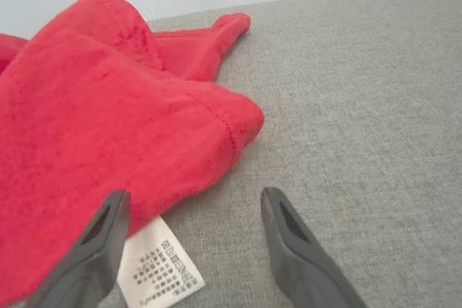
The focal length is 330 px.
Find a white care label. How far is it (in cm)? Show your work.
Location: (159, 269)
Endpoints: (120, 288), (184, 249)
Size in the image = √((184 − 120)² + (288 − 249)²) = 75 px
Physical size ≈ 2.6 cm
Depth = focal length × physical size ÷ size in the image = 330 × 2.6 ÷ 75 = 11.4 cm
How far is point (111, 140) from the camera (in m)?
0.14
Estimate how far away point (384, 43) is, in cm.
20.6
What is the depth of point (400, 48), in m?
0.20
